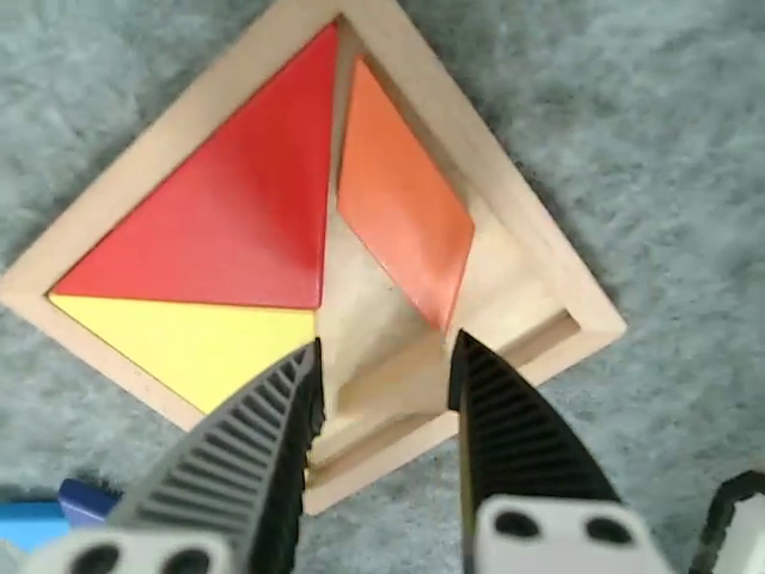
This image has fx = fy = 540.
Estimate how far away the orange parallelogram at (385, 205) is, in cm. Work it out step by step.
Physical size ≈ 2.4 cm
Endpoints: (352, 228), (438, 170)
Size in the image = √((438 − 352)² + (228 − 170)²) = 104 px
Depth = focal length × physical size ÷ size in the image = 540 × 2.4 ÷ 104 = 12.5 cm
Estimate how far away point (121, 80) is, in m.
0.112
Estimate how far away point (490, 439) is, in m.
0.093
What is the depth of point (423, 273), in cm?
13.3
